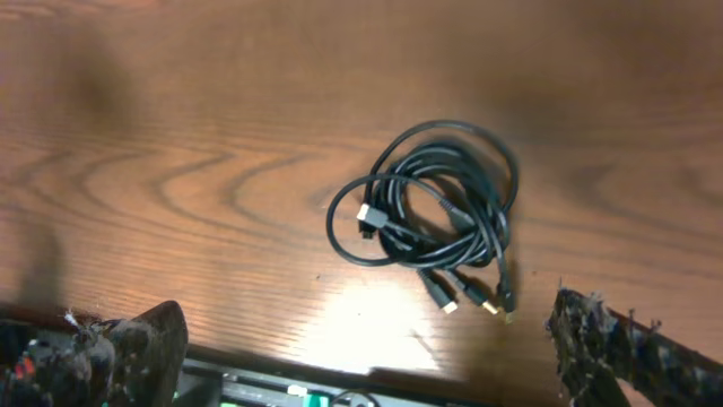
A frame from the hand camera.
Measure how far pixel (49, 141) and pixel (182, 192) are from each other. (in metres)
0.211 m
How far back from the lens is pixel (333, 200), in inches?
13.8 in
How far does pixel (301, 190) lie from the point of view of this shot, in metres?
0.370 m
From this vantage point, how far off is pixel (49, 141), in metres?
0.455 m
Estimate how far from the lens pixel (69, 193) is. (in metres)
0.440 m
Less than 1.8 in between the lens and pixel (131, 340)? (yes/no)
No
